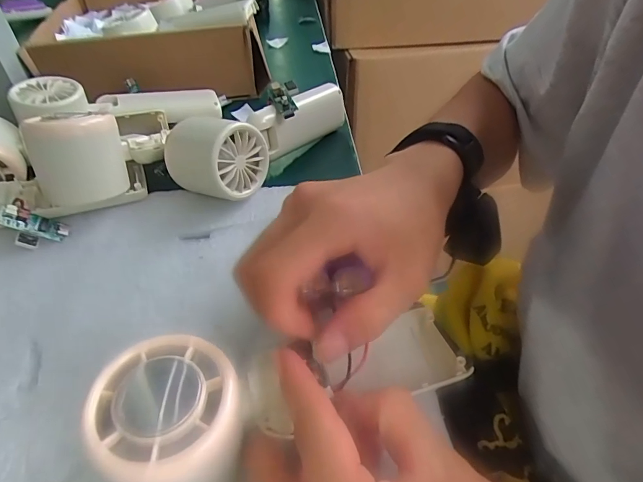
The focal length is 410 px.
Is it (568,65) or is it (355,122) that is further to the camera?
(355,122)

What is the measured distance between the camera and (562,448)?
25.1 centimetres

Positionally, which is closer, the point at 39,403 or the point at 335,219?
the point at 335,219

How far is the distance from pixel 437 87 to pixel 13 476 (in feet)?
2.706

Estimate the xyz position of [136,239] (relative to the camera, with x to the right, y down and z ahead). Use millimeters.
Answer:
(-126, -1, 284)

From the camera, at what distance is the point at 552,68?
28.0 cm

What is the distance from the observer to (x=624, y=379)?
236 mm

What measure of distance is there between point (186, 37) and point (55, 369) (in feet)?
0.980

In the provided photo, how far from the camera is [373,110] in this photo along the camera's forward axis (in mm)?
817

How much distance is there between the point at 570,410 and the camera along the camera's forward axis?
254 mm

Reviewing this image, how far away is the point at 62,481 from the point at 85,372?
52mm

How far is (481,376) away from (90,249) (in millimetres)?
292

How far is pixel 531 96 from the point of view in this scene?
31.4 centimetres

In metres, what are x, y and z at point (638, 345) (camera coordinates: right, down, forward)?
(0.175, 0.058, 0.229)

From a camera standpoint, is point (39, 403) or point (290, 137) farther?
point (290, 137)

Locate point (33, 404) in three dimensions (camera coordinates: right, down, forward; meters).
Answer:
(-0.143, 0.081, 0.206)

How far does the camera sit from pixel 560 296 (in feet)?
0.884

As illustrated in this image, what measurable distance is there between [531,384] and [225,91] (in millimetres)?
368

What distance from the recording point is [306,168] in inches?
14.81

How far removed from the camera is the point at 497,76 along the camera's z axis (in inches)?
13.37

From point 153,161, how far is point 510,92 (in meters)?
0.284

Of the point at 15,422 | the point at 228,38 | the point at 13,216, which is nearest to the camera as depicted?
the point at 15,422

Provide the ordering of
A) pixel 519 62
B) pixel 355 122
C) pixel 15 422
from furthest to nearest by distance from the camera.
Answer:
pixel 355 122 → pixel 519 62 → pixel 15 422
